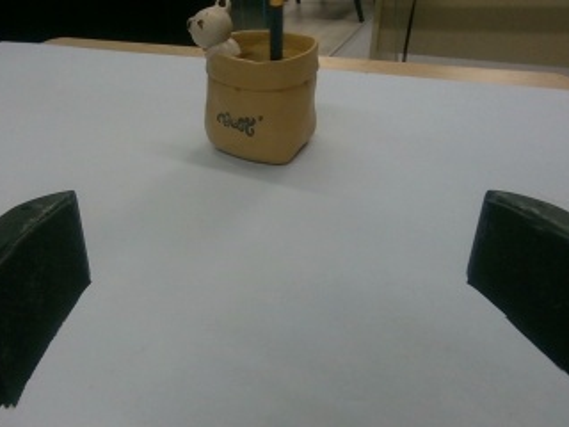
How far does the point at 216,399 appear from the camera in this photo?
0.153 metres

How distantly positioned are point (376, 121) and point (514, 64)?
1438 mm

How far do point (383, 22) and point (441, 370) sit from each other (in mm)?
1555

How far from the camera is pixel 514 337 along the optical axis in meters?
0.172

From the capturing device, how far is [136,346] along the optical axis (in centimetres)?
17.2

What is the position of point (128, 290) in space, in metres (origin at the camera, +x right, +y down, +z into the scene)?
(-0.082, 0.041, 0.197)

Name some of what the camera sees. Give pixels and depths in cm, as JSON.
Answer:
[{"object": "tan pouch-shaped holder", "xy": [260, 95], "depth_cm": 25.3}]

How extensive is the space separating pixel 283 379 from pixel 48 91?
1.416ft

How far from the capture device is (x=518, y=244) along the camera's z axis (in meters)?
0.075

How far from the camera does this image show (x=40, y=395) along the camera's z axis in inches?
6.05

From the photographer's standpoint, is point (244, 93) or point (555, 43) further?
point (555, 43)

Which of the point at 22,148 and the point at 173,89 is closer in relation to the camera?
the point at 22,148

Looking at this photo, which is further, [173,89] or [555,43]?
[555,43]

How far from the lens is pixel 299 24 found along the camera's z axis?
10.502 feet

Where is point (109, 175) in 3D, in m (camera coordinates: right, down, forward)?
(-0.134, -0.029, 0.284)

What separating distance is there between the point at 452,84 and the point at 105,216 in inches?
13.34

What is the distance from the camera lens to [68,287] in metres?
0.076

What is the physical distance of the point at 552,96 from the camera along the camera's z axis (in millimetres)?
359
